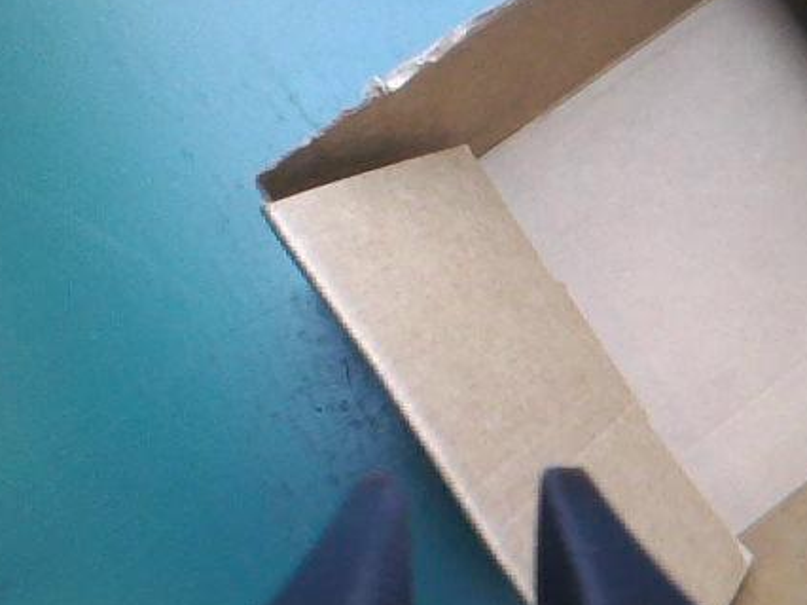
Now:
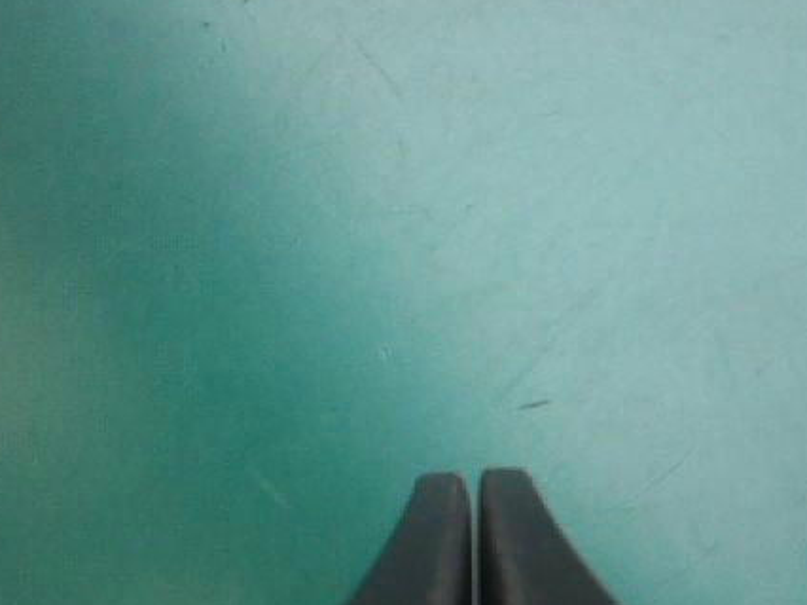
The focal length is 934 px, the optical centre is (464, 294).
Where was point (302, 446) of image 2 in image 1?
out of view
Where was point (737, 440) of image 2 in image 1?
out of view
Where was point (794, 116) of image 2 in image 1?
out of view
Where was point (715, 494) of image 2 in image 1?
out of view
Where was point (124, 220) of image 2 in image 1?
out of view
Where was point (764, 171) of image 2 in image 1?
out of view
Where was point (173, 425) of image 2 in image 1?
out of view
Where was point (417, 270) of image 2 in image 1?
out of view
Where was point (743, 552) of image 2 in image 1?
out of view
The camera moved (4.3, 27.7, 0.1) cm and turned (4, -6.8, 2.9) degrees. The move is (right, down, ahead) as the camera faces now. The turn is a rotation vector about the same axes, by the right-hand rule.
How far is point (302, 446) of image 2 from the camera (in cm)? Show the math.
Same point in image 1: out of view, so can't triangulate
Estimated depth ≈ 29.6 cm
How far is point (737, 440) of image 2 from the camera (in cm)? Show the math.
Same point in image 1: out of view, so can't triangulate
Estimated depth ≈ 28.2 cm
